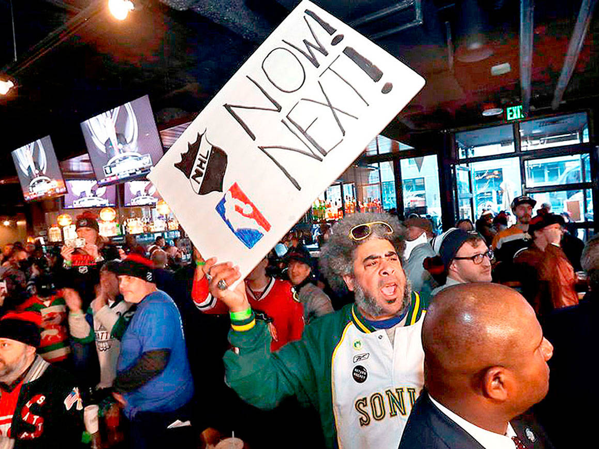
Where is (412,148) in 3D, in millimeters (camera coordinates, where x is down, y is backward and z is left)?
(-1923, -10134, -2840)

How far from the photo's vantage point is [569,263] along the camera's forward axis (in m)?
2.94

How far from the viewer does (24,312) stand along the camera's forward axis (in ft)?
8.57

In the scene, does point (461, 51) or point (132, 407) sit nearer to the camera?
point (132, 407)

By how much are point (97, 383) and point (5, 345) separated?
5.01 ft

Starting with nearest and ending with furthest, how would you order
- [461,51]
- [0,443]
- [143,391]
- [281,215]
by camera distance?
1. [281,215]
2. [0,443]
3. [143,391]
4. [461,51]

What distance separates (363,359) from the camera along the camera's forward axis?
1627 millimetres

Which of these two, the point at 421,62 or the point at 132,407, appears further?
the point at 421,62

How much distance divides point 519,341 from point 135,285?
260 cm

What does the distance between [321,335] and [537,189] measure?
7855mm

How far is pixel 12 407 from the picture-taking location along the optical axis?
2.20 metres

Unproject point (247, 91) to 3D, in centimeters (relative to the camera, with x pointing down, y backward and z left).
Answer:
(-48, -144, 19)

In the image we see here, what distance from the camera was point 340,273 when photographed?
206cm

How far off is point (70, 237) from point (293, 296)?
11078mm

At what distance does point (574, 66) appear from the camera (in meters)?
5.93

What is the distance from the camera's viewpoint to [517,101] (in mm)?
7224

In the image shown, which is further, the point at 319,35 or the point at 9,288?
the point at 9,288

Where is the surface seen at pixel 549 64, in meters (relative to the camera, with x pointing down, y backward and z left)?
(-2.27, -5.74, -3.55)

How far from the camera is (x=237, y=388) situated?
1557mm

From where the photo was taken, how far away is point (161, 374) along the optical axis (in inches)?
107

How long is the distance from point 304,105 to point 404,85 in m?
0.33

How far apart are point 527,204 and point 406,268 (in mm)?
3132

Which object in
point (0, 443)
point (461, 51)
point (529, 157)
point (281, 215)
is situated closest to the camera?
point (281, 215)
